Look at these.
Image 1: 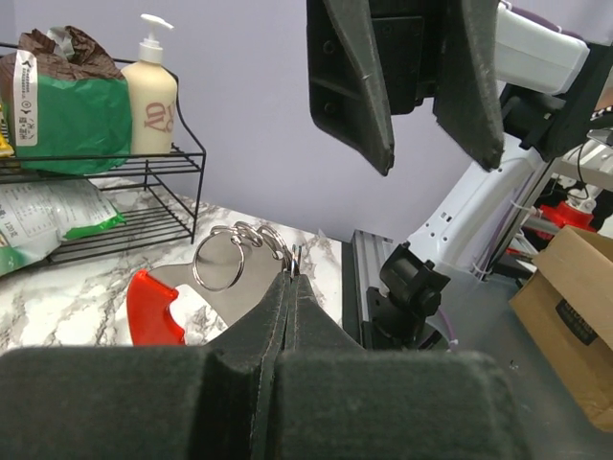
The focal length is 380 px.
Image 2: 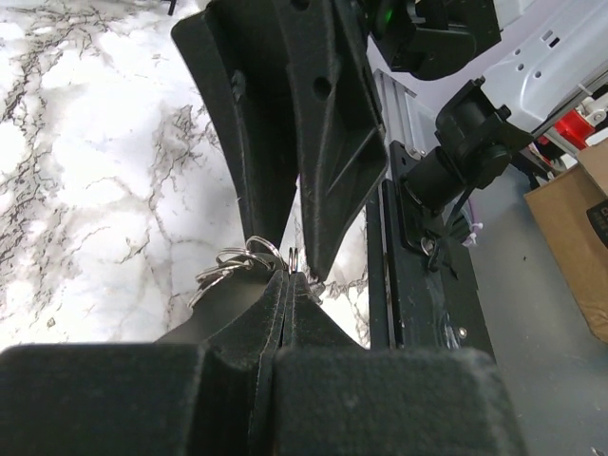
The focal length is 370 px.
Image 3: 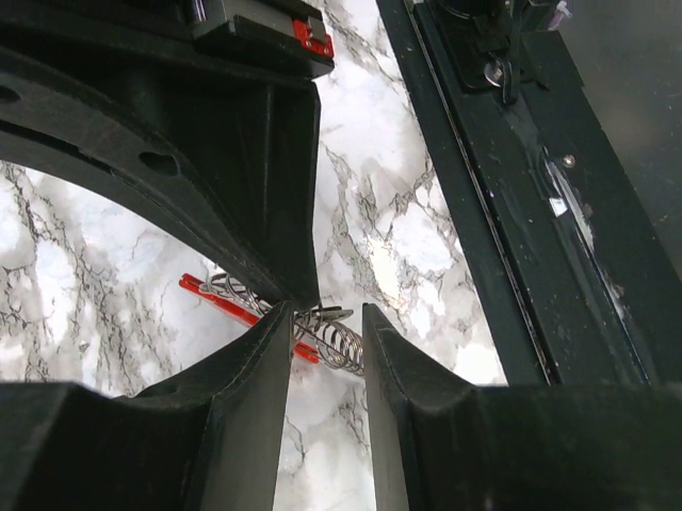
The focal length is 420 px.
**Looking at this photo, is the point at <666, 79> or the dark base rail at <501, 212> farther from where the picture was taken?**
That's the point at <666, 79>.

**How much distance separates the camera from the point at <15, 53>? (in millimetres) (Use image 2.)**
I'd say 280 mm.

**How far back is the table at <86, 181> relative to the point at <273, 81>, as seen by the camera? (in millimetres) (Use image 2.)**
72 mm farther.

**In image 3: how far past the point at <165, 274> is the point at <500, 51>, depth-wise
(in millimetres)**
Estimated 75 mm.

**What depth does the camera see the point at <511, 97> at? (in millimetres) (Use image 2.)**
That's 349 mm.

